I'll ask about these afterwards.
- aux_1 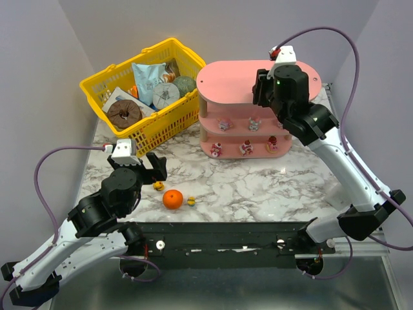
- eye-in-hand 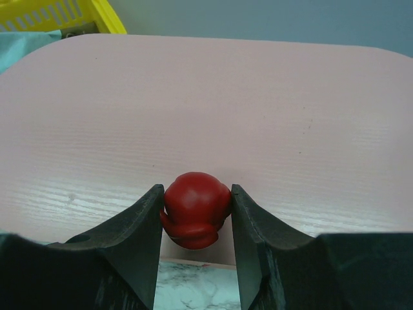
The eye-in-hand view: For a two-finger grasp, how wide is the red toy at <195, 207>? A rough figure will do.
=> 33 mm.
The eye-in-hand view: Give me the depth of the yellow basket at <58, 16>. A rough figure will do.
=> 506 mm.
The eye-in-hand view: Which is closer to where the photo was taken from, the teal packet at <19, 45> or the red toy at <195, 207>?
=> The red toy.
